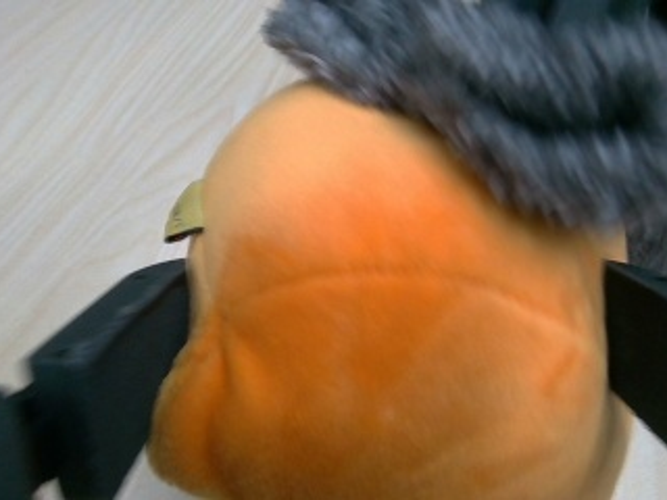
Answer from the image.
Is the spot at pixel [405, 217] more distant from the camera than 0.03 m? yep
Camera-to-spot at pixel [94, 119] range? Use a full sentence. Judging by eye, the spot at pixel [94, 119] is 0.269 m from the camera.
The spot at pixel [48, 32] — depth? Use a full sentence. From where the picture was taken, the spot at pixel [48, 32] is about 0.336 m away.
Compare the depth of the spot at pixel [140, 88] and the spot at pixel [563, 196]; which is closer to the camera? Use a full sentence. Of the two, the spot at pixel [140, 88] and the spot at pixel [563, 196], the one nearest the camera is the spot at pixel [563, 196].
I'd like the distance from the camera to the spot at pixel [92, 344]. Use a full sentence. The camera sees the spot at pixel [92, 344] at a depth of 0.064 m.
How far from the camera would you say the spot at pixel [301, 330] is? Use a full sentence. The camera depth at the spot at pixel [301, 330] is 0.074 m.
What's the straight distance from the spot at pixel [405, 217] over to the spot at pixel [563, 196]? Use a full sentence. The estimated distance from the spot at pixel [563, 196] to the spot at pixel [405, 217] is 0.035 m.
